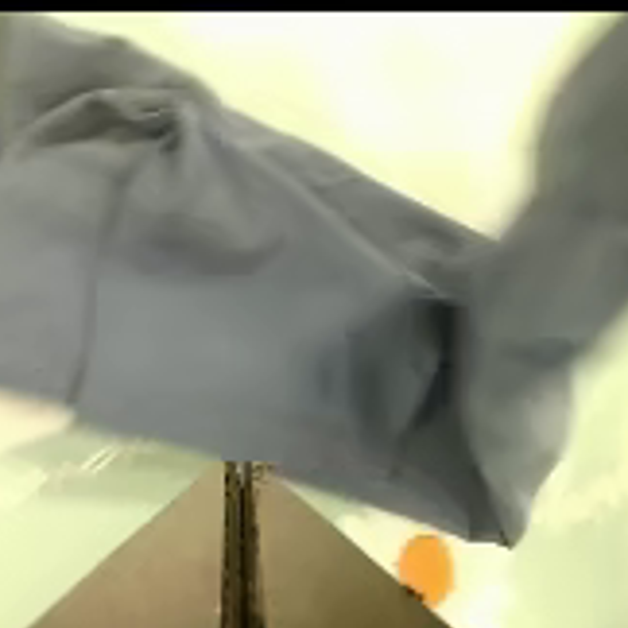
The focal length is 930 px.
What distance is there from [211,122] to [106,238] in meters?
0.08

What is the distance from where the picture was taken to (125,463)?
16.49 inches

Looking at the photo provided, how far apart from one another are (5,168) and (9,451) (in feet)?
0.41

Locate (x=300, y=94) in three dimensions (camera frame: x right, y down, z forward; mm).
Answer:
(-7, -116, 501)

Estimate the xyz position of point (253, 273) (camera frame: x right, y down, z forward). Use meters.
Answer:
(-0.030, -0.020, 0.465)

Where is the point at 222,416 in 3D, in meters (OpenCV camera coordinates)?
(-0.044, 0.050, 0.447)

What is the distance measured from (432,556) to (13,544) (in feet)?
0.74

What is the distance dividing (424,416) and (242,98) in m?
0.19

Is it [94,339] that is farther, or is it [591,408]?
[591,408]

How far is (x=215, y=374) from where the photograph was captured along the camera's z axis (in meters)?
0.45

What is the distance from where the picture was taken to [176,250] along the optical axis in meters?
0.44

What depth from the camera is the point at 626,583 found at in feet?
1.88

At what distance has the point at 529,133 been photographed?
591 millimetres

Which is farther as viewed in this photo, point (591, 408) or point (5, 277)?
point (591, 408)

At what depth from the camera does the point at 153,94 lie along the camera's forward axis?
44.7 centimetres

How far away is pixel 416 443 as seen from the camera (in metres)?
0.50

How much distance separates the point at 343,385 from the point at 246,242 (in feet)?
0.30

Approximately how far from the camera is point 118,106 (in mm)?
436

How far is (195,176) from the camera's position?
1.464ft

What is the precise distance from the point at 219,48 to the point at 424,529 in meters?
0.27
